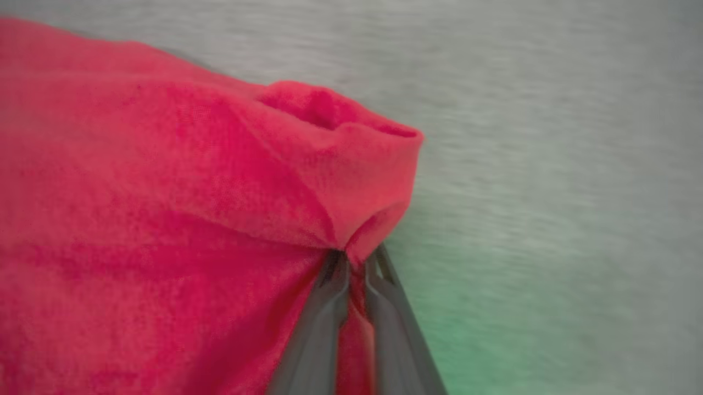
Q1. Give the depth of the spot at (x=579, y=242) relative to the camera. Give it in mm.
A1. 102

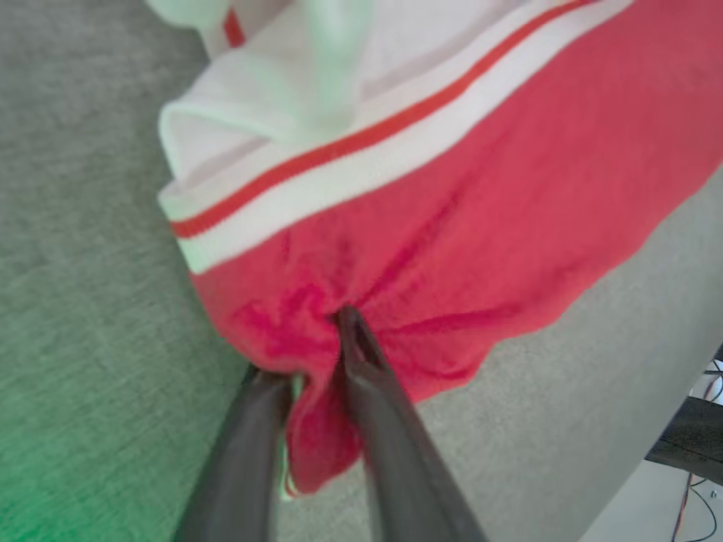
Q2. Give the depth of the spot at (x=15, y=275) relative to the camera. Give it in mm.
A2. 68

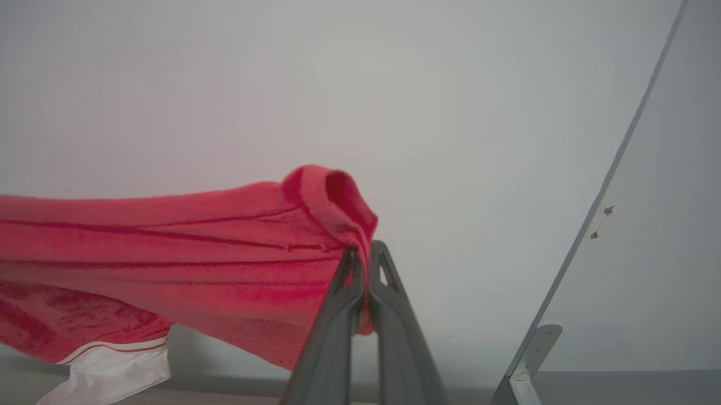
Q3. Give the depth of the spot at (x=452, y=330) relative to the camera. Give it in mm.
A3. 374

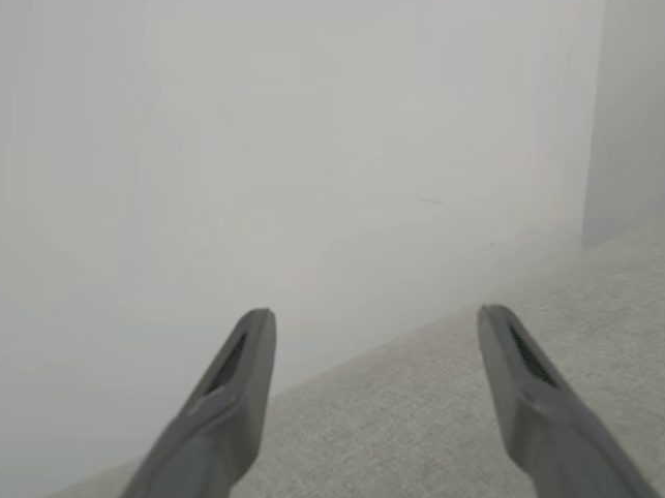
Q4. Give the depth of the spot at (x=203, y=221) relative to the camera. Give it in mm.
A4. 338

